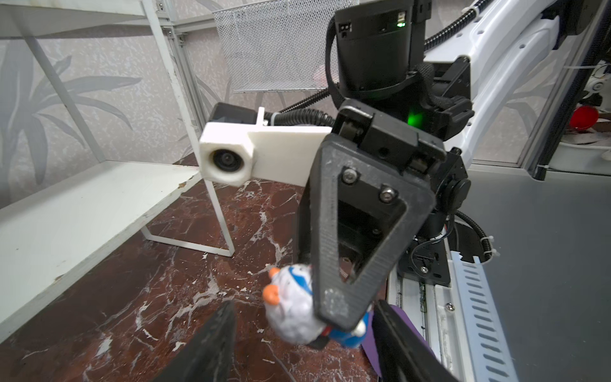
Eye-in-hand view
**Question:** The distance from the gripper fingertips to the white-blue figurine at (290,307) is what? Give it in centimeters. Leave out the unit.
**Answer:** 1.6

